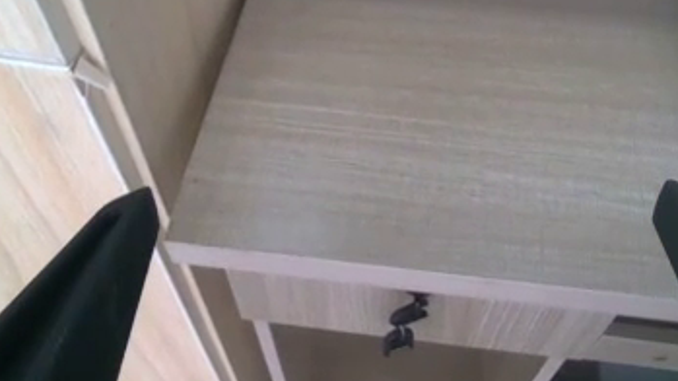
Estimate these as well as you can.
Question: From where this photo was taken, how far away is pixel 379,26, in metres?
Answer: It's about 0.543 meters away.

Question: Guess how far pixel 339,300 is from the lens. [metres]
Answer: About 0.478 meters from the camera.

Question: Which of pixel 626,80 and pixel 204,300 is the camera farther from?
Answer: Pixel 204,300, I'd say.

